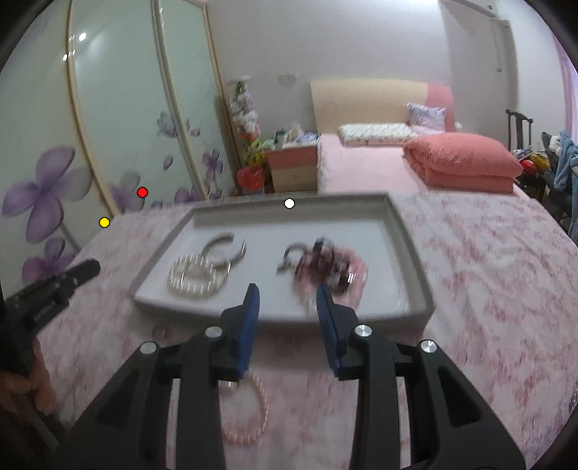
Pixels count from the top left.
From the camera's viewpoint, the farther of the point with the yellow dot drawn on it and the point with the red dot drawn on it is the point with the red dot drawn on it.
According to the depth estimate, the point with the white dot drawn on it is 13 inches from the camera.
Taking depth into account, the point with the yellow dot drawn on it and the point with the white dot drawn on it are 37 inches apart.
